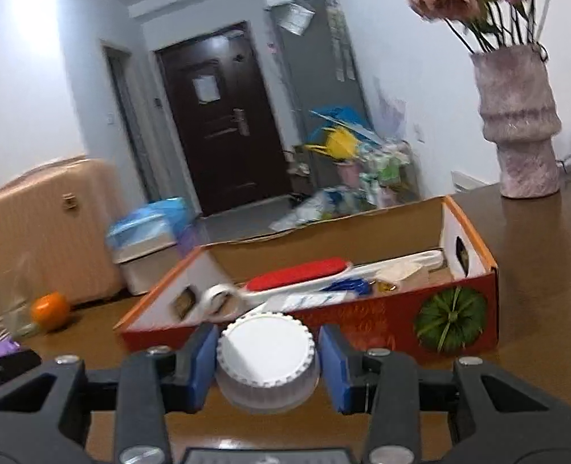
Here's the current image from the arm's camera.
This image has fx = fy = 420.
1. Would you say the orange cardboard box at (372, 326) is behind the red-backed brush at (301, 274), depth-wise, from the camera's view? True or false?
false
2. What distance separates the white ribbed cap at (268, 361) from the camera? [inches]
5
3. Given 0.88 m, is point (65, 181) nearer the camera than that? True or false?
true
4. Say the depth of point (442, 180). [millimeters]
1753
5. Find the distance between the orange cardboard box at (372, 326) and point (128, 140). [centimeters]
375
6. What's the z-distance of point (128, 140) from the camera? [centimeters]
362
